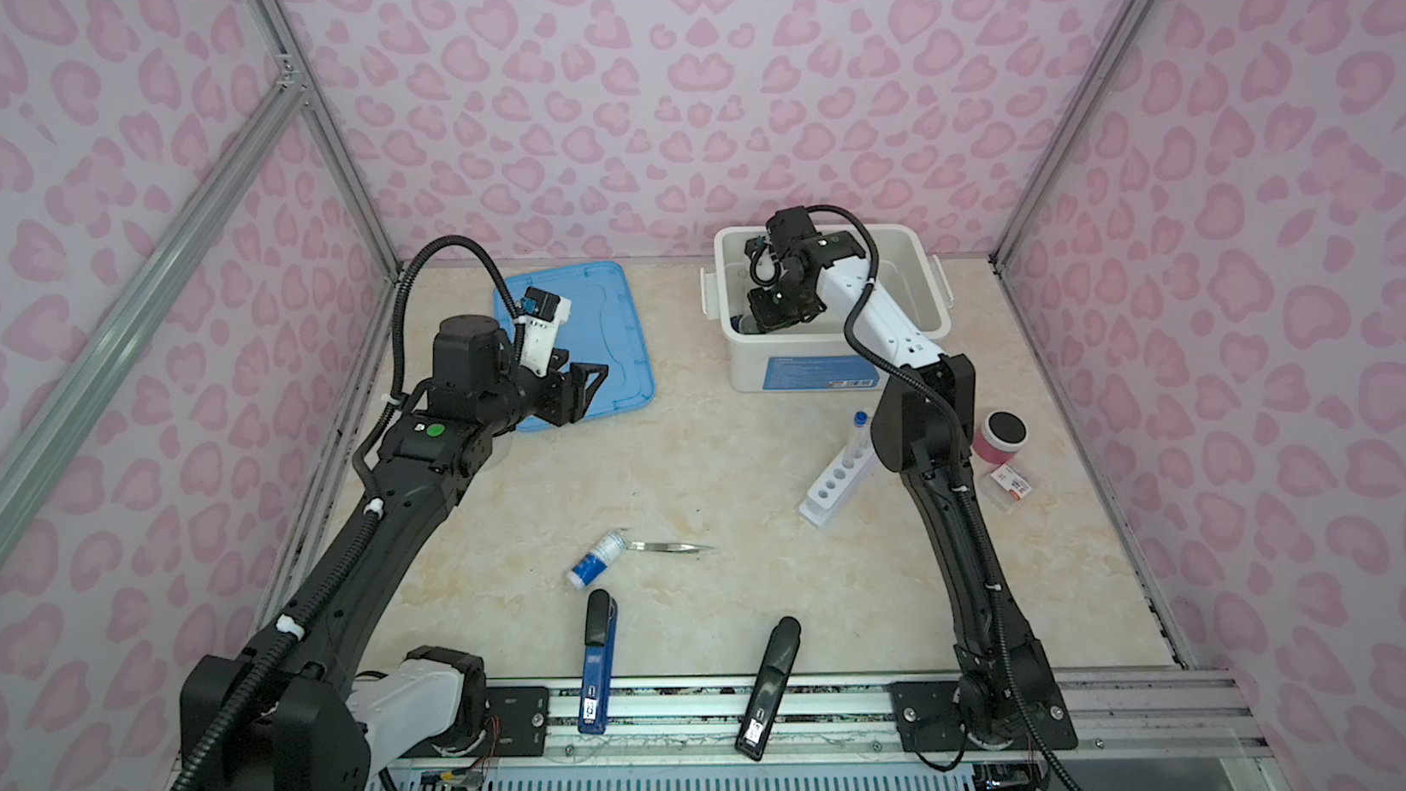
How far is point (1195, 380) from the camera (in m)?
0.839
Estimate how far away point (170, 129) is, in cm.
73.5
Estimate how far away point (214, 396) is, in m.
0.804
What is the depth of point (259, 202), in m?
0.894
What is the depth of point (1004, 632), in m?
0.663
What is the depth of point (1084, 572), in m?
0.859
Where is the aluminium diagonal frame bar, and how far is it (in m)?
(285, 97), 0.895 m
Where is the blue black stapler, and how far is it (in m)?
(601, 606), 0.785 m
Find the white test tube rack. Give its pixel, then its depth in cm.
(822, 498), 87.7 cm
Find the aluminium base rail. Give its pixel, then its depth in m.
(1112, 710), 0.756 m
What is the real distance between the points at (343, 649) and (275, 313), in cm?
65.0
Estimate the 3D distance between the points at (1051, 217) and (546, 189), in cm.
89.3
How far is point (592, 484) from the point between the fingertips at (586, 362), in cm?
23.5
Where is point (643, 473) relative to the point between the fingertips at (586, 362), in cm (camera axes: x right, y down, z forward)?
6.6, 17.7, 15.5
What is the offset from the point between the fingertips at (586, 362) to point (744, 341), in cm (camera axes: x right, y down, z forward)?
21.3, -2.1, 12.0
